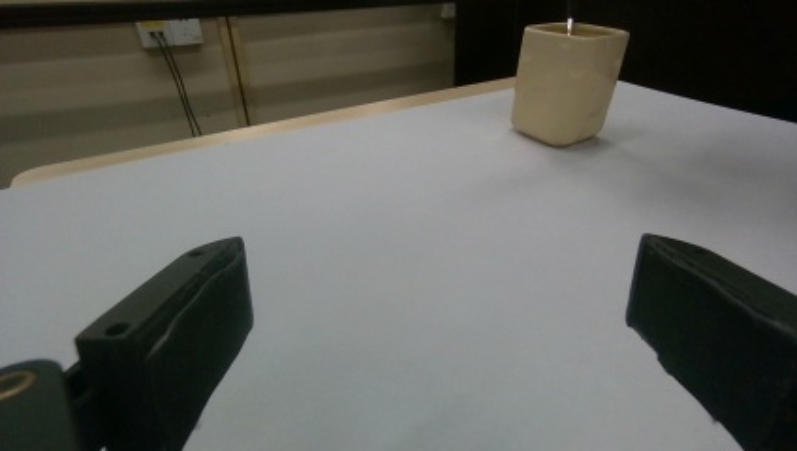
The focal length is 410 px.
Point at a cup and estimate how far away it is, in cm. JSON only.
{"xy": [568, 64], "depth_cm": 38.1}
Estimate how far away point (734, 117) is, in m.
0.510
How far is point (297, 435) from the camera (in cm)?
17.7
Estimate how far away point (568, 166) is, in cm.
39.3
